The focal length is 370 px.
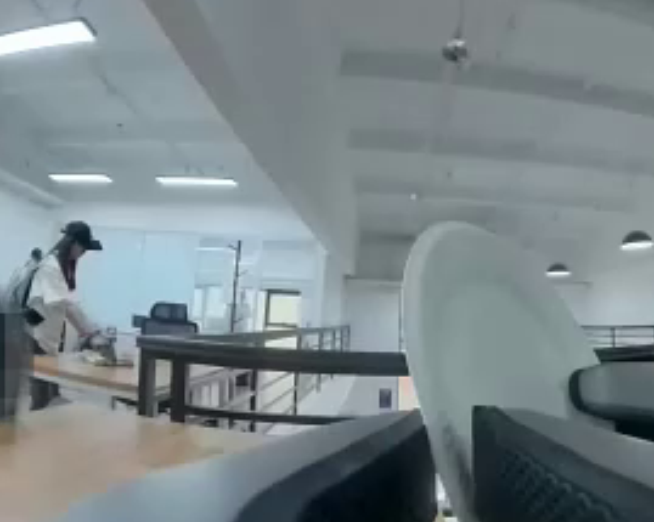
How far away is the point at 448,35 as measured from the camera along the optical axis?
3.07m

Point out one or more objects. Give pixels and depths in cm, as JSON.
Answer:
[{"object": "container", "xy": [482, 353], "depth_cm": 14.2}]

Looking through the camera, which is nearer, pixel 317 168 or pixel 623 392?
pixel 623 392

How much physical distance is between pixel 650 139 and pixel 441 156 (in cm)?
318.7

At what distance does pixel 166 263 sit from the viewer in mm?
6551

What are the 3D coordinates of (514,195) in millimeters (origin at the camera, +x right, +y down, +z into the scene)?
(3157, -1123, 5665)

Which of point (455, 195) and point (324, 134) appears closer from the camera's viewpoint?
point (324, 134)

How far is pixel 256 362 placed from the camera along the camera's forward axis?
135.7 cm

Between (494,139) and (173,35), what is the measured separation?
4440 mm

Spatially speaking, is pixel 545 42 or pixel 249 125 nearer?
pixel 249 125

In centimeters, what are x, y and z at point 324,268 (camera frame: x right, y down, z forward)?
(-4.6, 12.5, 640.4)

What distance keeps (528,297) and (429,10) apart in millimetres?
3586

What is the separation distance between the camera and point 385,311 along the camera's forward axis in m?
8.11

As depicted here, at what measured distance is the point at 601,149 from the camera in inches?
166.20

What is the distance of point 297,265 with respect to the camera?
6.80m

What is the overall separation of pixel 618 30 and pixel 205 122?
5423 millimetres

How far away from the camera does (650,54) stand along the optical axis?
240.0 centimetres

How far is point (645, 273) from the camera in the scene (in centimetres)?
514.1
